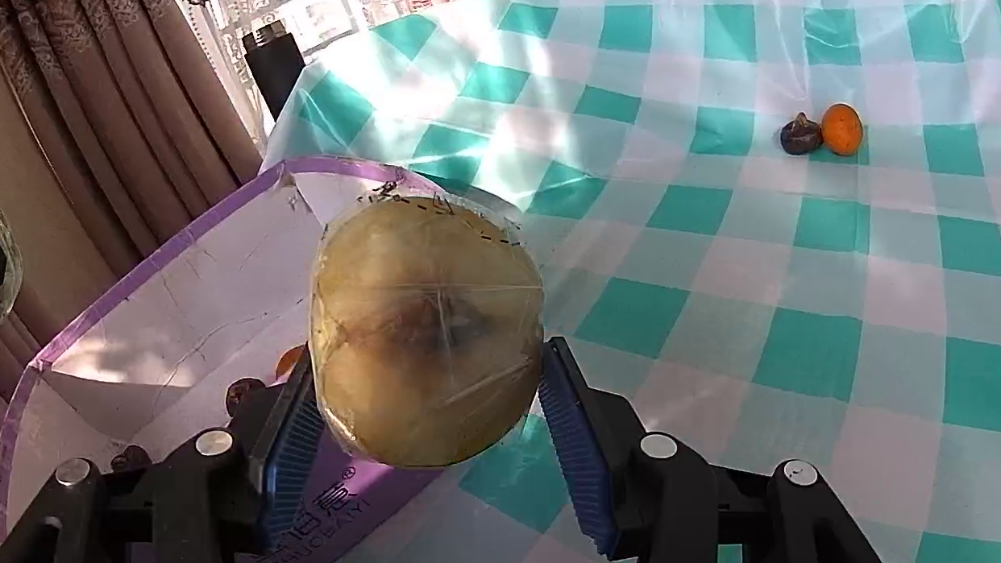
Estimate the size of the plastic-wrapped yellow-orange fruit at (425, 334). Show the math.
Actual size ≈ 5.7 cm
Edges: (423, 467), (428, 198)
Apparent size = √((428 − 423)² + (467 − 198)²) = 269 px
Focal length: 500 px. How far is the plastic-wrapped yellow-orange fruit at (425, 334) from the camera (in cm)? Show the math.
Distance from the camera = focal length × actual size / apparent size = 500 × 5.7 / 269 = 10.6 cm
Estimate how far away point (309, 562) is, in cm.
20.2
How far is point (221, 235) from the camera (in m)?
0.389
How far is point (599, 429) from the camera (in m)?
0.078
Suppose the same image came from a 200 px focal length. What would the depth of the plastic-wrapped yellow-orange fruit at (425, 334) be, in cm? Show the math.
Distance from the camera = focal length × actual size / apparent size = 200 × 5.7 / 269 = 4.2 cm
